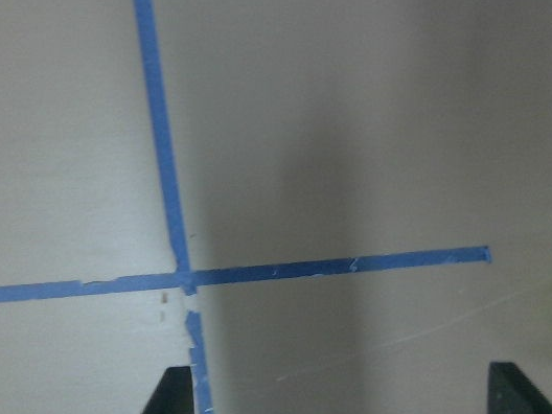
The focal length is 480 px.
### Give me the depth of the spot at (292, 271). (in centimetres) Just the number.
30.2

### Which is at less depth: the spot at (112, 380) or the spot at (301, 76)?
spot at (301, 76)

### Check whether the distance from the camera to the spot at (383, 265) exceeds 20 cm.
Yep.

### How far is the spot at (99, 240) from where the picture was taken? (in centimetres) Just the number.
29.7

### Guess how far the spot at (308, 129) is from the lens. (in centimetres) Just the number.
28.3

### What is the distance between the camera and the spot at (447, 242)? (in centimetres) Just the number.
29.8

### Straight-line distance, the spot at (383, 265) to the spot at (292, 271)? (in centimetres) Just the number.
5.7

